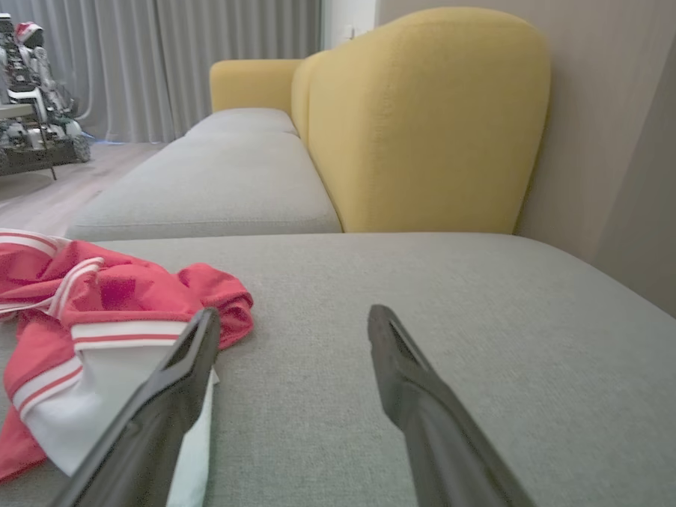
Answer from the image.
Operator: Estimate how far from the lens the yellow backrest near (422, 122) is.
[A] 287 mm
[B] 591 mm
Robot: B
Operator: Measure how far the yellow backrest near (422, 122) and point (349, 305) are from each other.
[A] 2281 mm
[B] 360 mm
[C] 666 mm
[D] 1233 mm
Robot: B
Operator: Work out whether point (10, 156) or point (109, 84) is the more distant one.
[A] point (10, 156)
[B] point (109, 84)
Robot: B
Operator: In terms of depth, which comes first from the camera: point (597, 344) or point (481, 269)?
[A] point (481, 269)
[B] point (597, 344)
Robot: B
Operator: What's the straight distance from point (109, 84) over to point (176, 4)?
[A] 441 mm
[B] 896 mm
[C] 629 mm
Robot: B
